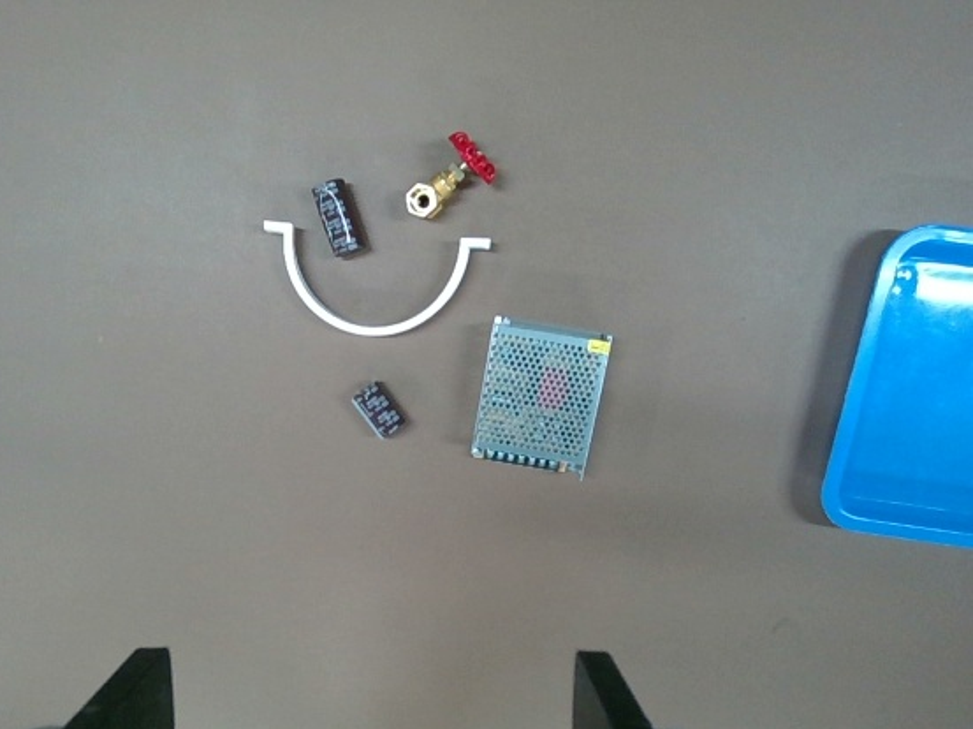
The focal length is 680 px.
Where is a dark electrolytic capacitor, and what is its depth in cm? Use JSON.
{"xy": [333, 198], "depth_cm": 58.3}
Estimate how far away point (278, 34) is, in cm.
58.0
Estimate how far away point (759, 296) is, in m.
0.594
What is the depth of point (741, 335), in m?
0.601
